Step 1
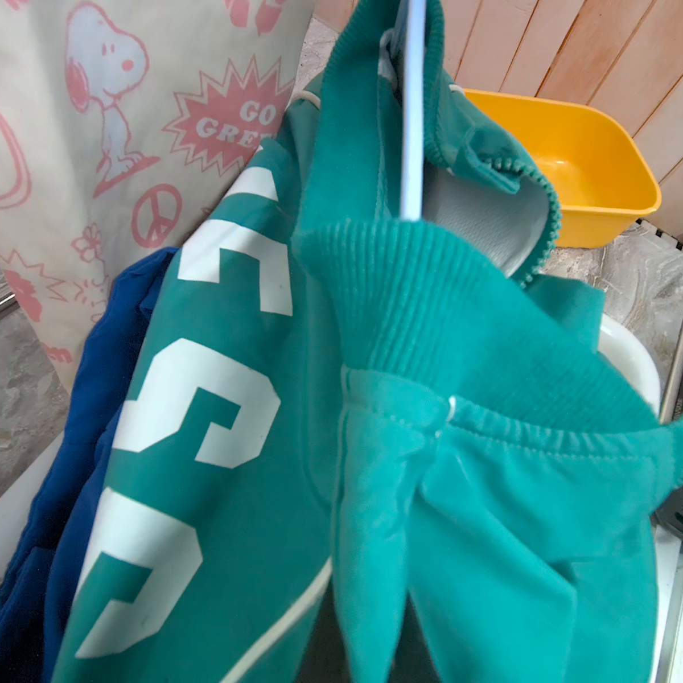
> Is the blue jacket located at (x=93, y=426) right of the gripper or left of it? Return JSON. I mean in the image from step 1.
{"result": "left"}
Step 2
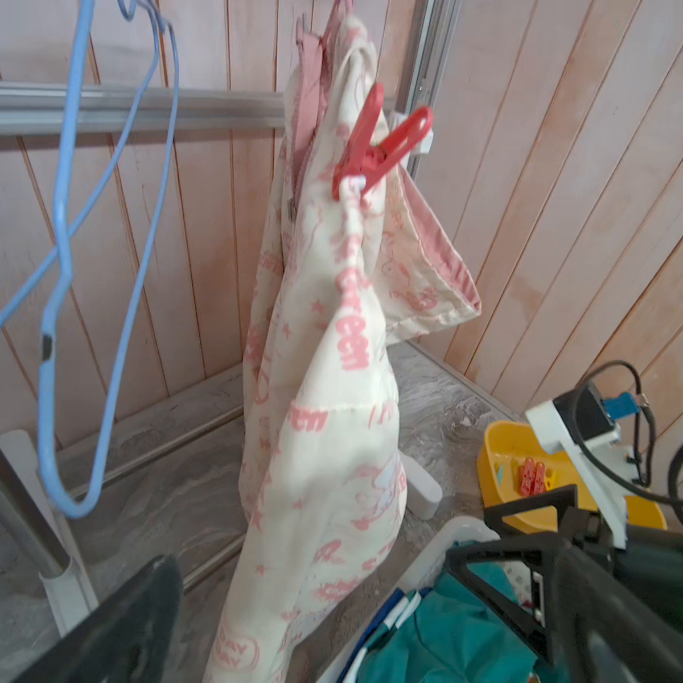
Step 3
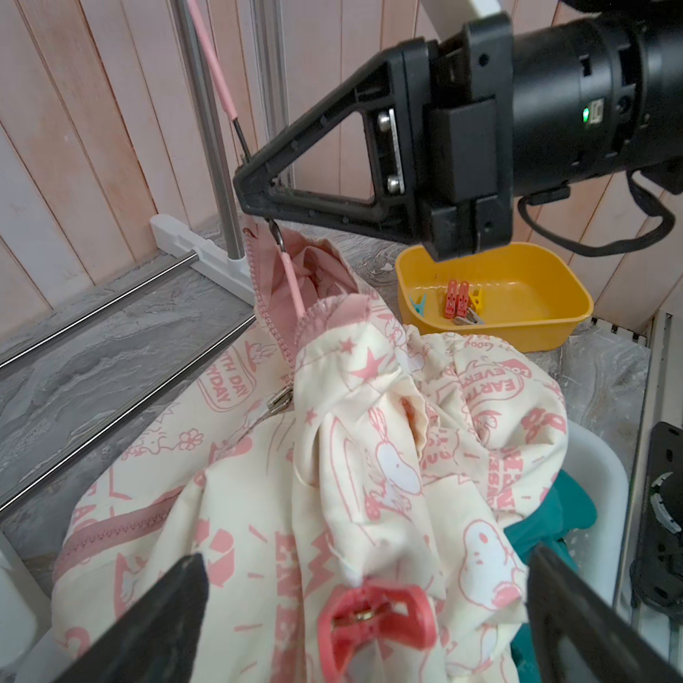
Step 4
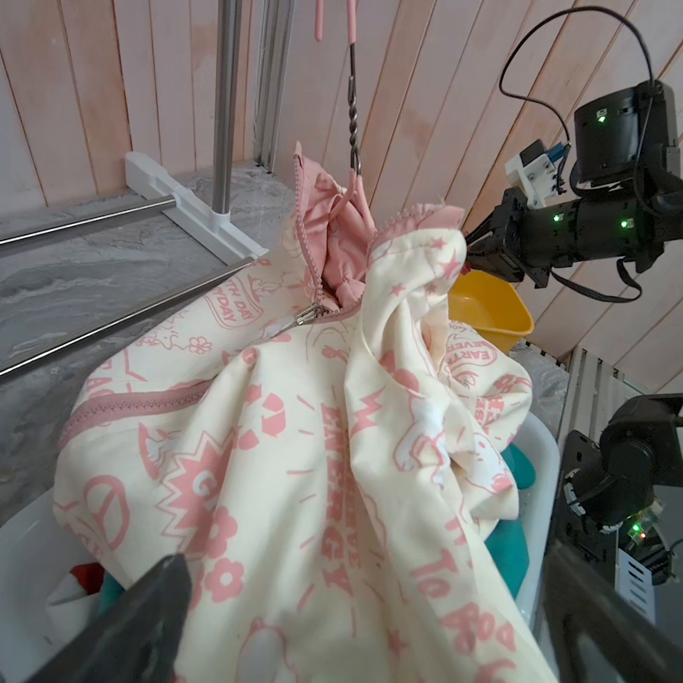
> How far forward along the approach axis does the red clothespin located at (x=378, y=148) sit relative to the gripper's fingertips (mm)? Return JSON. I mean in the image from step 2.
{"result_mm": 131}
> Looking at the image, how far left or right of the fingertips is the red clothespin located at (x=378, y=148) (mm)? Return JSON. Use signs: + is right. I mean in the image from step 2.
{"right_mm": 6}
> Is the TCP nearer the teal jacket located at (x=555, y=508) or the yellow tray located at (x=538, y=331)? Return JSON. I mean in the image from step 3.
{"result": "teal jacket"}
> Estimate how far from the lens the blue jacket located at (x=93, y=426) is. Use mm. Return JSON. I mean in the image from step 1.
{"result_mm": 160}
